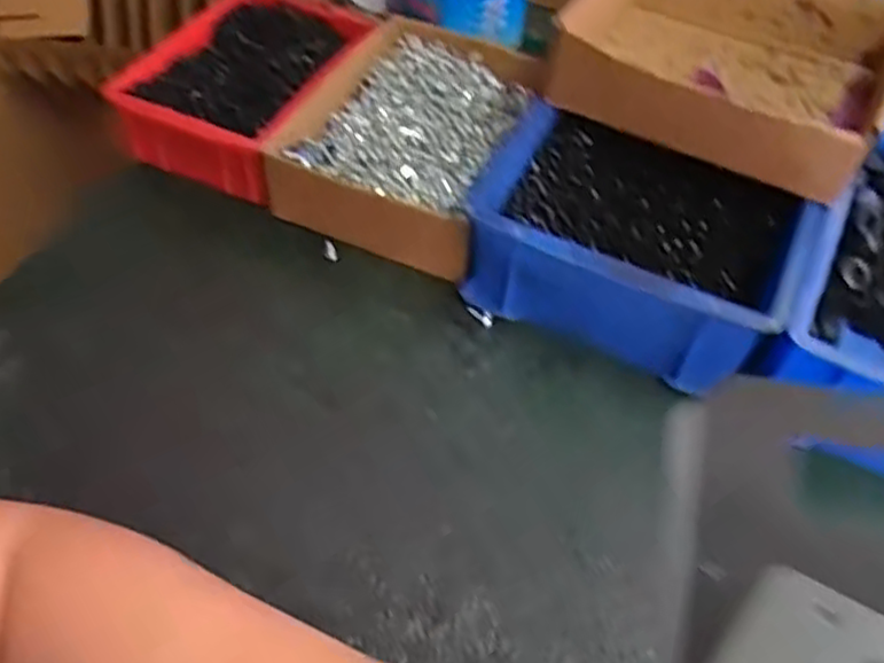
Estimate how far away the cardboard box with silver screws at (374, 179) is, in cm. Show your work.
Opposite edges: (436, 26), (353, 247)
Actual size ≈ 18.1 cm
Size in the image = √((436 - 353)² + (247 - 26)²) = 236 px
Focal length ≈ 770 px
Depth = focal length × actual size / size in the image = 770 × 18.1 / 236 = 59.1 cm
